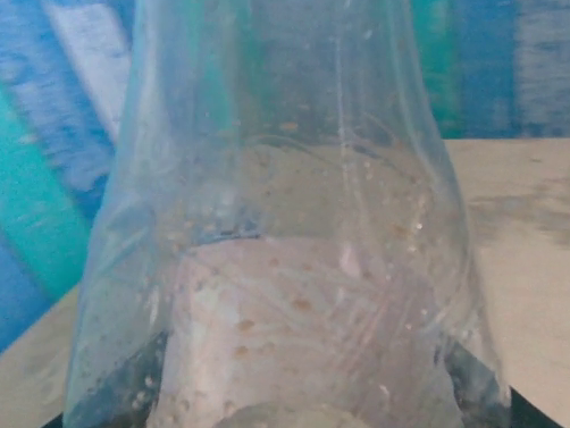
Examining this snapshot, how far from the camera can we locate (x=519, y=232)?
0.45 m

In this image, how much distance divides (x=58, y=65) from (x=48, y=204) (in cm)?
17.6

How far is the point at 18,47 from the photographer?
51.3 centimetres

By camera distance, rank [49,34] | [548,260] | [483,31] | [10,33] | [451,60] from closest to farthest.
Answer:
[548,260] < [10,33] < [49,34] < [483,31] < [451,60]

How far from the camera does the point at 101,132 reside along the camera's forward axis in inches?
24.19

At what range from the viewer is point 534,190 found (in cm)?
49.3

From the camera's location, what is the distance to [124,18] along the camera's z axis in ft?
2.07

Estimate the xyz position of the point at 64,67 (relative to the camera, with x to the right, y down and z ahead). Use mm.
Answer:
(-281, -187, 561)

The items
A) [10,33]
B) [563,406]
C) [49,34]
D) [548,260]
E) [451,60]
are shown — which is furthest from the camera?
[451,60]

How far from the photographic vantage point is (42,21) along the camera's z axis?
0.53m

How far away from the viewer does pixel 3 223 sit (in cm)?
51.3

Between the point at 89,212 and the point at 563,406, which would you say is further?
the point at 89,212

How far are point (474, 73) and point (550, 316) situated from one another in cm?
39.4

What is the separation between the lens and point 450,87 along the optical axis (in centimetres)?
65.1

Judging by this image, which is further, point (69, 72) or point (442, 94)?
point (442, 94)

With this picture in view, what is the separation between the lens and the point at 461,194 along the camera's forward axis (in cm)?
52.1

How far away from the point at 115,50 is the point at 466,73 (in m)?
0.51

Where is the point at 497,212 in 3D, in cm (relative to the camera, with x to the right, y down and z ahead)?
(23.4, -0.1, 47.9)

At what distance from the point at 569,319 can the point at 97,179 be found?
56.7 cm

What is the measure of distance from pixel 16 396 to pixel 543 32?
0.73 meters

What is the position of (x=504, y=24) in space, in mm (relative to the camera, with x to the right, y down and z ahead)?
(292, -252, 566)

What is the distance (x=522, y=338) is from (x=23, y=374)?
0.48m

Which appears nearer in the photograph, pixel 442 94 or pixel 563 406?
pixel 563 406
